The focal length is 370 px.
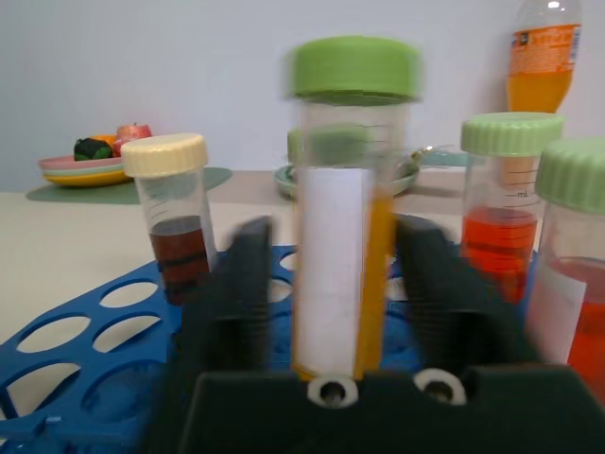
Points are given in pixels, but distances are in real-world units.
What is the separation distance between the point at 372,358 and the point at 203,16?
2.090 ft

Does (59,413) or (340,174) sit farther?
(59,413)

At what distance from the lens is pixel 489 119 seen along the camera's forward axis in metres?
0.143

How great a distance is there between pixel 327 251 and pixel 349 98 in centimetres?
3.9

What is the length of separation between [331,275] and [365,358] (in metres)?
0.029

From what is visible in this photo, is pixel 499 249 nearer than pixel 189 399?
No

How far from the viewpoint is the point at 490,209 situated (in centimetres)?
15.2

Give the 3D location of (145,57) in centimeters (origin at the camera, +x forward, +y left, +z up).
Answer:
(65.4, 27.5, 29.7)

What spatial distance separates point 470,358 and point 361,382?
3.5 cm

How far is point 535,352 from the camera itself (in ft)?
0.228

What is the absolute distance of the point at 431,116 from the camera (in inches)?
21.05

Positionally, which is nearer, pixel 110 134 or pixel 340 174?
pixel 340 174

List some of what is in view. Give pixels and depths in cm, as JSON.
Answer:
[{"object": "yellow tube", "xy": [341, 207], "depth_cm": 9.3}]

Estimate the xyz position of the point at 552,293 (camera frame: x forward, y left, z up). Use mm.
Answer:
(100, -67, -18)

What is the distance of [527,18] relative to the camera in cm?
40.1

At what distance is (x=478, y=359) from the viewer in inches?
3.03

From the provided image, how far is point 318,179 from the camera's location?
9.3 cm

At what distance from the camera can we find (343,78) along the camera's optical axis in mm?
89
